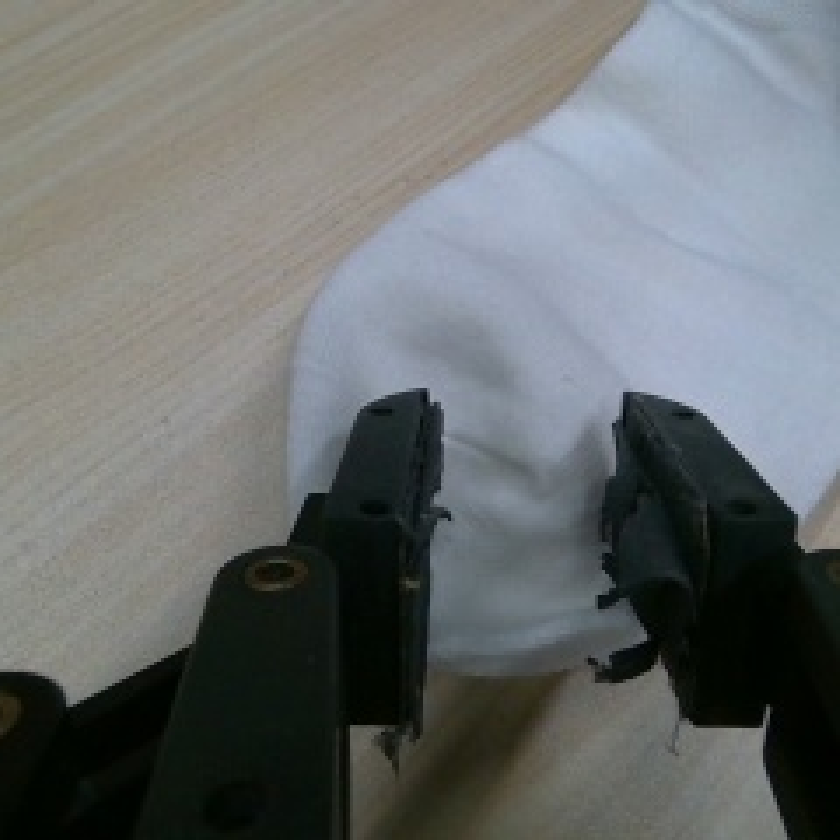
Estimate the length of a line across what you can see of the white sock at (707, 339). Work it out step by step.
Real size ~ 8.9 cm
Edges: (529, 131), (829, 483)
Apparent size = sqrt((829 - 529)**2 + (483 - 131)**2) = 462 px
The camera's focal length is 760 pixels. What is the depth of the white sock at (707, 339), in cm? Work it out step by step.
Depth = focal length * real size / apparent size = 760 * 8.9 / 462 = 14.6 cm
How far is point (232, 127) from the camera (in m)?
0.148
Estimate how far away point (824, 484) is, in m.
0.123
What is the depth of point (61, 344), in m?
0.123
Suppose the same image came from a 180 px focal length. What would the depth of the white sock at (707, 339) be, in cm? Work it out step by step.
Depth = focal length * real size / apparent size = 180 * 8.9 / 462 = 3.5 cm
